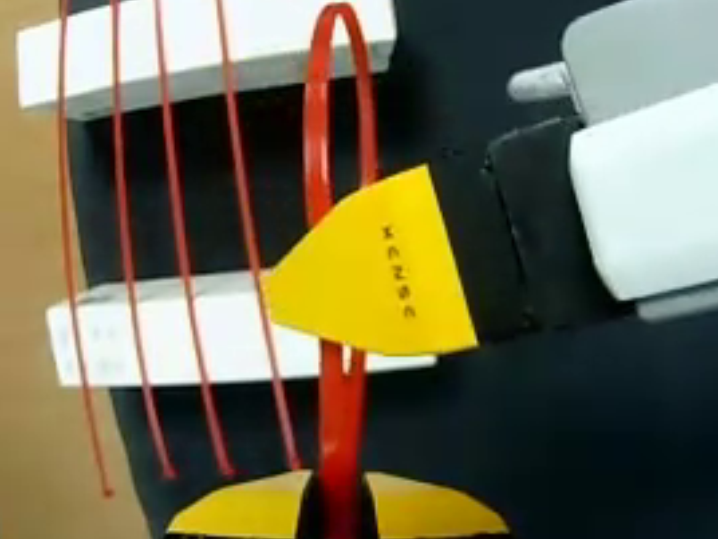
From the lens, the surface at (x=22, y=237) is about 1260 mm away.
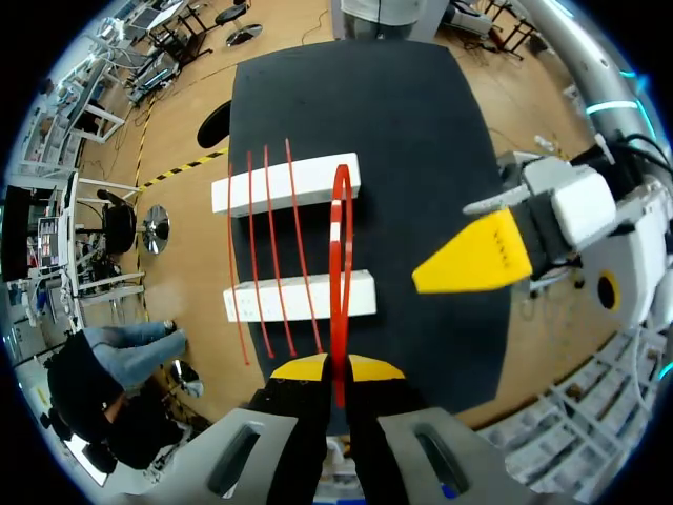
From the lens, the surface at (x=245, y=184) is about 361 mm away.
